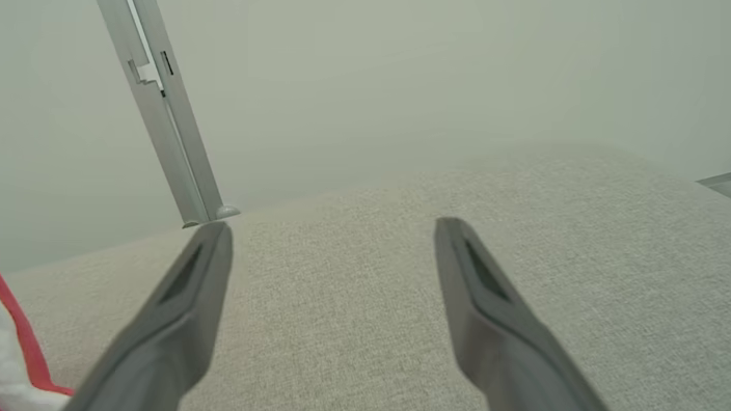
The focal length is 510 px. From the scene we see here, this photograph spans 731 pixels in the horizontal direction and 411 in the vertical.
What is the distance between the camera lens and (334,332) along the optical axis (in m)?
0.322

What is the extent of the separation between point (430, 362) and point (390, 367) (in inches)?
0.87

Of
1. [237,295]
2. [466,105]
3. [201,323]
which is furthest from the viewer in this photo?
[466,105]

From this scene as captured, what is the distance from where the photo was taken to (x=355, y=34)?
2.440 feet

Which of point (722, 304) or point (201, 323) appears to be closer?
point (201, 323)

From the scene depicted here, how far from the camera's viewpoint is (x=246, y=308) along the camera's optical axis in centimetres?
35.5

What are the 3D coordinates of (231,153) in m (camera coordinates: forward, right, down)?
(0.784, -0.209, -0.081)

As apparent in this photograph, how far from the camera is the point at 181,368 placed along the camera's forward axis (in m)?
0.080

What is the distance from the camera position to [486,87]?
2.687 ft

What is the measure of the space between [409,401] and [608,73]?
749 millimetres

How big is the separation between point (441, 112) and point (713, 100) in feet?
1.547

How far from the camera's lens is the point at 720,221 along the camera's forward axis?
0.378 m

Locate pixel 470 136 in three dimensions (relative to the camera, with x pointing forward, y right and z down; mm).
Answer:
(849, 170, -112)

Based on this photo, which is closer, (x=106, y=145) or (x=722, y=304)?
(x=722, y=304)

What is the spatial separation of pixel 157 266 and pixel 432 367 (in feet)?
0.870

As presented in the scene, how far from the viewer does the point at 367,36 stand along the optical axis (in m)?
0.748

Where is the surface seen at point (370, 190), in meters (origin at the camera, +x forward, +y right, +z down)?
(0.503, 0.005, -0.014)

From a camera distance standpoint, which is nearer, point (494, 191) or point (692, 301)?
point (692, 301)

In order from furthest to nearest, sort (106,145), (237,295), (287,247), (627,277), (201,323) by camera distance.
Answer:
(106,145) > (287,247) > (237,295) > (627,277) > (201,323)

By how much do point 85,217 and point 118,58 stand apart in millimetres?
257

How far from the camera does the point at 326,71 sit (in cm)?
75.8

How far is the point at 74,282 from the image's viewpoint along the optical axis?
432 mm

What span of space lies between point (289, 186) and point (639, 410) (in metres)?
0.638
